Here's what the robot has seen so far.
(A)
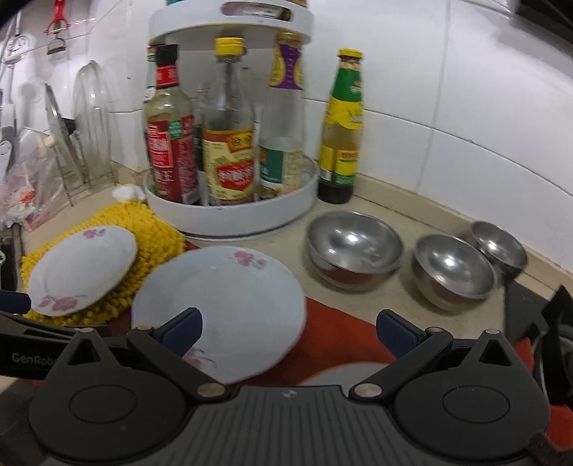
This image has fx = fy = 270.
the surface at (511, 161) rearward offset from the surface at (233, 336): 6.4 cm.
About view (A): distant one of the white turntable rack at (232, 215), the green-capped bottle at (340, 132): The green-capped bottle.
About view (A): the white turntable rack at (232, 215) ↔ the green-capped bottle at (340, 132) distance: 21.0 cm.
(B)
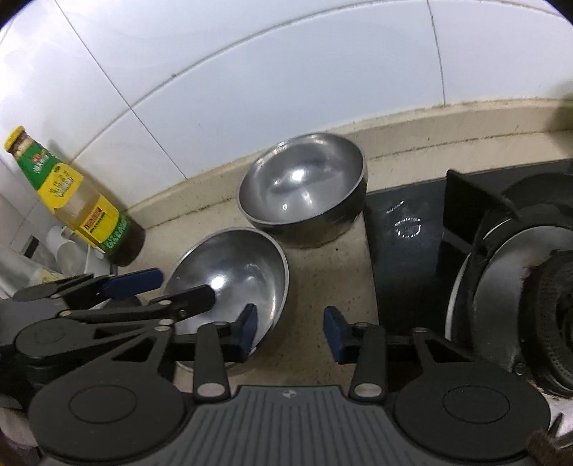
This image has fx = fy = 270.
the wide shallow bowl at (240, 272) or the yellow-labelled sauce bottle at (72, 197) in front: The wide shallow bowl.
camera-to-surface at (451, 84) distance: 20.1 cm.
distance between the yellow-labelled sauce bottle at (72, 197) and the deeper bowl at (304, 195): 28.7 cm.
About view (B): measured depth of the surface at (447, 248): 18.4 cm.
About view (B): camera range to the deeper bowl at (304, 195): 24.4 cm.
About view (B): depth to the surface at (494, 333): 12.9 cm.
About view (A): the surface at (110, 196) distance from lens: 46.1 cm.
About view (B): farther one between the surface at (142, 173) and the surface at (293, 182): The surface at (142, 173).
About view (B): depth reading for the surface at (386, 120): 24.3 cm.
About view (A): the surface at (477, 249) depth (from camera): 29.7 cm.
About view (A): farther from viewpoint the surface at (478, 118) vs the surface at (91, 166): The surface at (91, 166).
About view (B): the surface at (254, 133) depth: 27.2 cm.
